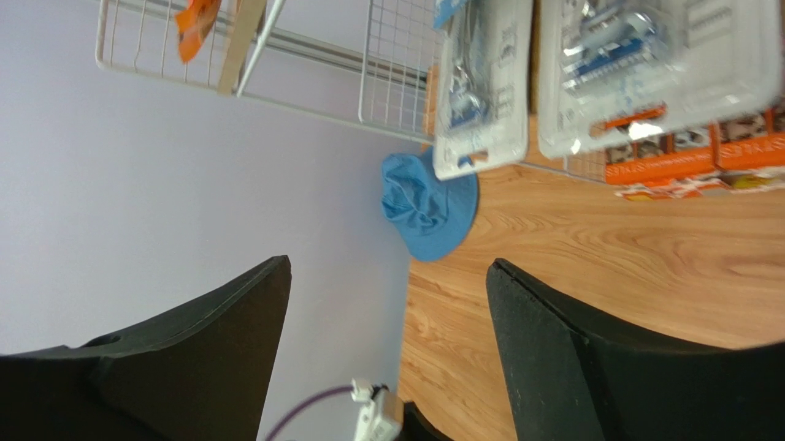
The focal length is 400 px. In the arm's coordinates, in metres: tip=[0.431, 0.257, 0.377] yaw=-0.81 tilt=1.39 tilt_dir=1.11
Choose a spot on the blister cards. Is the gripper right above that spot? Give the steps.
Blister cards: at (645, 64)
Where the gripper would land: right of the picture
Gap right in the picture ≈ 0.056 m (as if seen from straight overhead; perspective puts the point's pixel left of the landing spot)
Gap up in the picture ≈ 0.086 m
Picture right, in the arm's axes = (cos(yaw), sin(yaw)) = (cos(-0.81), sin(-0.81)) = (0.689, -0.724)
Picture up, in the arm's axes = (-sin(yaw), cos(yaw)) = (0.724, 0.689)
Move = gap right * picture right + gap up * picture up = 0.056 * (0.689, -0.724) + 0.086 * (0.724, 0.689) = (0.101, 0.019) m
Goal = tip + move = (0.431, 0.257) + (0.101, 0.019) = (0.532, 0.276) m
Distance to move = sqrt(0.101^2 + 0.019^2) = 0.103 m
Lined up (within 0.02 m)? 0.103 >= 0.02, so no
